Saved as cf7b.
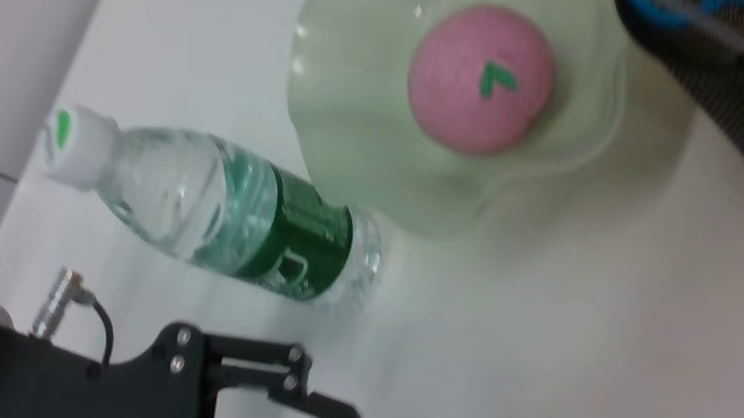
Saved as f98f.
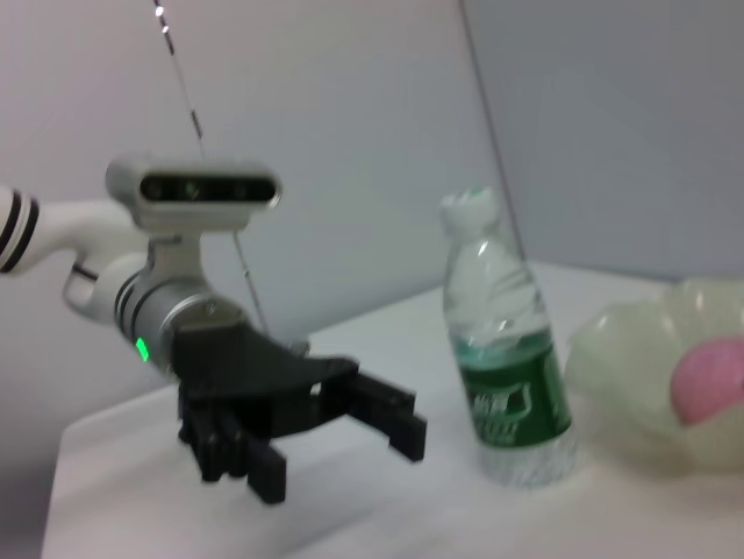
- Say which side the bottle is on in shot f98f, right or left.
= right
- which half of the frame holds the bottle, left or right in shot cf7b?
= left
